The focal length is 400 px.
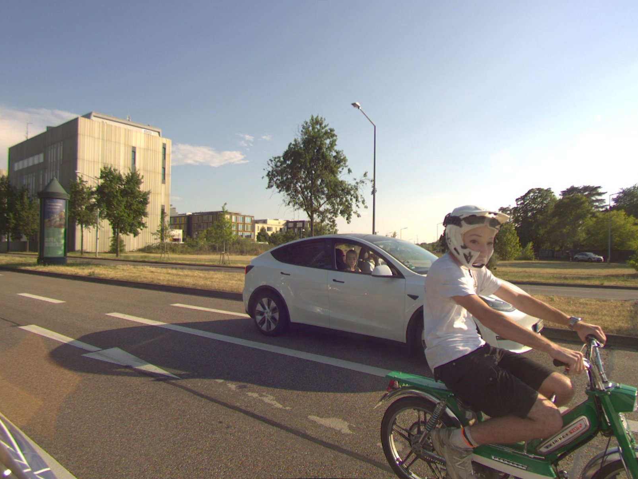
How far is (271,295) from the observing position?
247 inches

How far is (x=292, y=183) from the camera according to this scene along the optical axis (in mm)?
29595

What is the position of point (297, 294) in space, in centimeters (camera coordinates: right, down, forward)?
(-32, 80, 593)

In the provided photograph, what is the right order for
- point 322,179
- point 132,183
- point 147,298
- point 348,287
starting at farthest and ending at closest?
1. point 132,183
2. point 322,179
3. point 147,298
4. point 348,287

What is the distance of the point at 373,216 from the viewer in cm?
2591

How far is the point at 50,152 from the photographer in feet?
258

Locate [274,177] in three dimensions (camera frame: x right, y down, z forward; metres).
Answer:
(-3.27, -4.54, 29.80)

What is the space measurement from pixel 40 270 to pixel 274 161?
14.5 meters

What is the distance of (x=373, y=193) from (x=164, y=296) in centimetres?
1708

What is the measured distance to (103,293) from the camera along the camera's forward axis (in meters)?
12.2

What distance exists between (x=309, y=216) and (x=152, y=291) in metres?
17.7

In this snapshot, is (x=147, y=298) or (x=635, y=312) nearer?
(x=635, y=312)

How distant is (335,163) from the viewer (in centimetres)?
2790

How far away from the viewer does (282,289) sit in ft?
20.0

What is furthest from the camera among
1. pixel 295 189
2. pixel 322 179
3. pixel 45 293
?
pixel 295 189

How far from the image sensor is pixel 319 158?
87.1 ft

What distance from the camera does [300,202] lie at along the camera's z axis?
3242 centimetres

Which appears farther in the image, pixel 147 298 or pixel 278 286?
pixel 147 298

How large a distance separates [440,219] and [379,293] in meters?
3.01

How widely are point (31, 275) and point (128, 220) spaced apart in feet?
85.4

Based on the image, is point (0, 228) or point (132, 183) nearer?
point (132, 183)

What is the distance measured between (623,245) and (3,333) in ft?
262

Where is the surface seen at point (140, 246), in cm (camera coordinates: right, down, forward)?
(-3537, 130, 7979)
